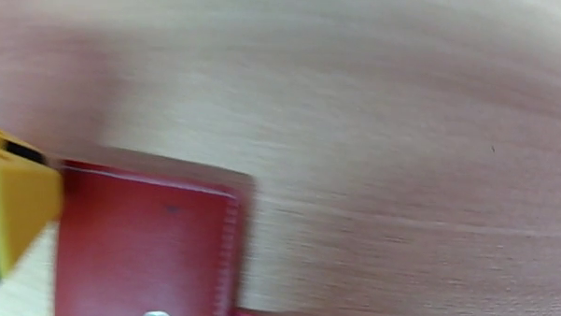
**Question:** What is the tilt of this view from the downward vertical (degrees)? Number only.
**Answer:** 8

